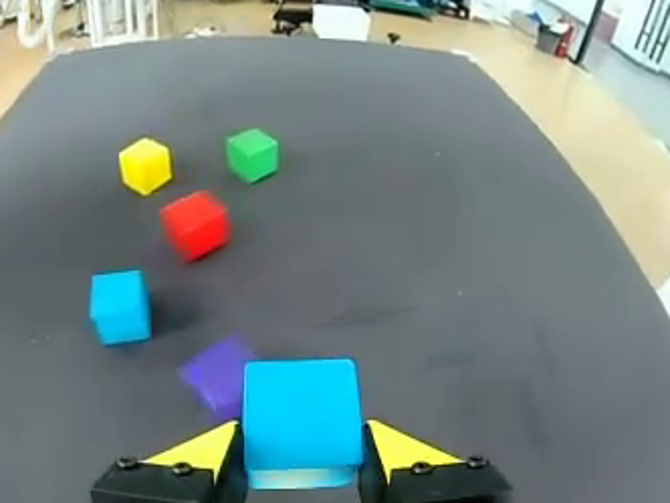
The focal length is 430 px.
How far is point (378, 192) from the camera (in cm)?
35.2
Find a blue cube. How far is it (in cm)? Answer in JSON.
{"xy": [118, 295], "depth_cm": 22.3}
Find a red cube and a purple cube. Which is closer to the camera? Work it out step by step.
Red cube: pixel (194, 221), depth: about 26.9 cm
Purple cube: pixel (216, 372), depth: about 20.2 cm
Depths: 20.2 < 26.9
Answer: purple cube
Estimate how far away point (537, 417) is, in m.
0.234
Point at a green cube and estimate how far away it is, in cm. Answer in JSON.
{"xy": [253, 150], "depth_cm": 32.5}
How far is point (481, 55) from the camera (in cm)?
294.1
